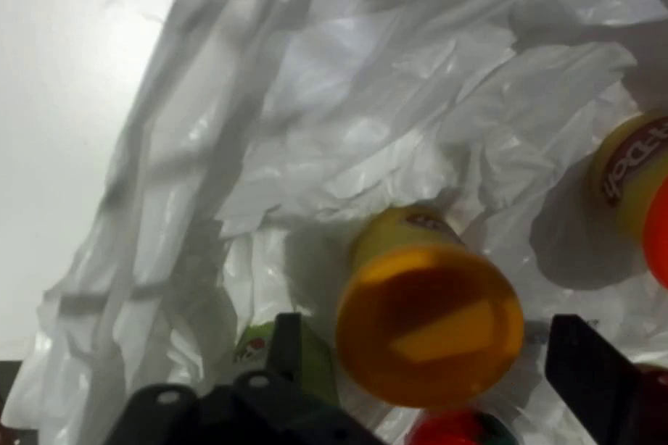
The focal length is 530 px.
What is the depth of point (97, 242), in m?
0.130
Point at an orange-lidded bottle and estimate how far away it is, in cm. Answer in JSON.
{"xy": [420, 326], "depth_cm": 14.4}
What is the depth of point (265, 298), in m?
0.194
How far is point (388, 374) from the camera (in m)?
0.150
